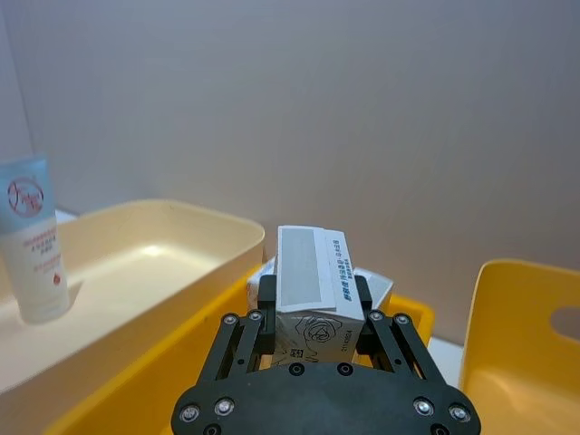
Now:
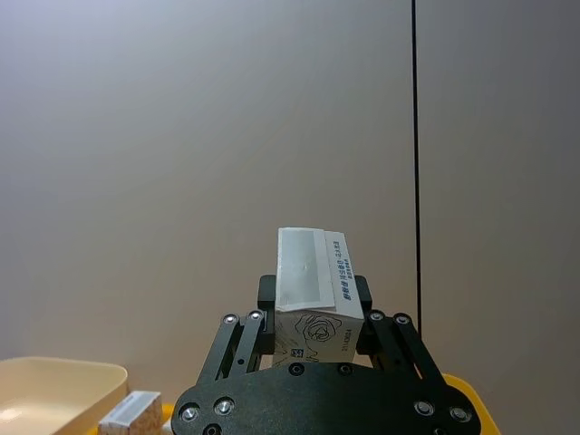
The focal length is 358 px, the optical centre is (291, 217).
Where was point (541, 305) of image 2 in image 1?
out of view
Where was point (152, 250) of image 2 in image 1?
[305, 87]
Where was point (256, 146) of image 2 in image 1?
out of view
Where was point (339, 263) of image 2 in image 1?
moved
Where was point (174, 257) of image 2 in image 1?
[334, 98]
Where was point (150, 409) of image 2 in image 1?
hidden
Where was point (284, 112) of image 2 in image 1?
out of view
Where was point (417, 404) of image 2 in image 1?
on the gripper
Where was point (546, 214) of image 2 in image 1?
out of view
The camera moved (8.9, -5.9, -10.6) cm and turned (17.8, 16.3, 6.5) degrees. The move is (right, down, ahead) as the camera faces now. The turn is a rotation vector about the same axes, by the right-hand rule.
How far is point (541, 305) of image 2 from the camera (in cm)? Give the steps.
Same point in image 1: out of view, so can't triangulate
Depth ≈ 38.5 cm
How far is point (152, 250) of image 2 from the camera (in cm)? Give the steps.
Same point in image 1: (305, 87)
Lens distortion: small
Without the rotation = (305, 87) rotated by (-17.8, -16.3, -6.5) degrees = (195, 207)
Parallax in x = 195 − 152 = 43 px
Pixels from centre = 195 − 291 = -96 px
Depth = (focal length × move right − pixels from centre × move ahead) ÷ parallax = (358 × 8.9 − (-96) × (-10.6)) ÷ 43 = (3186.2 − 1017.6) ÷ 43 = 2168.6 ÷ 43 = 50.4 cm
